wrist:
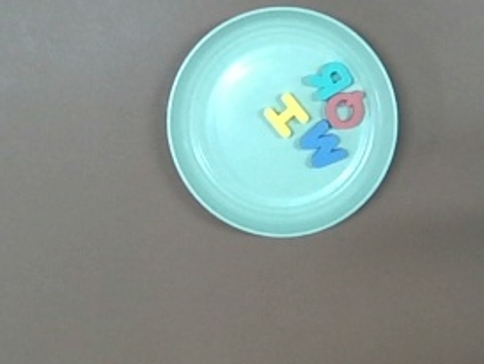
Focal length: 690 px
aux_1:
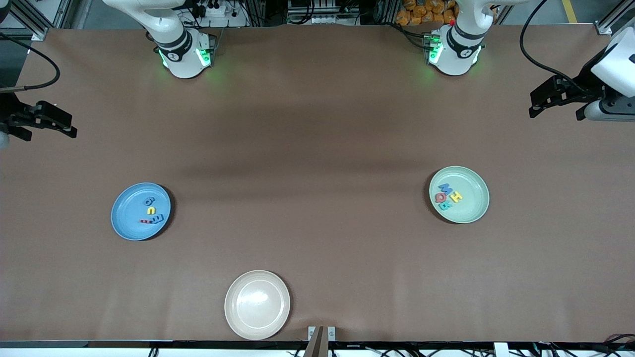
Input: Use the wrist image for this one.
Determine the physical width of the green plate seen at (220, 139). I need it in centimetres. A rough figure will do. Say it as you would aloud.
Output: Twenty centimetres.
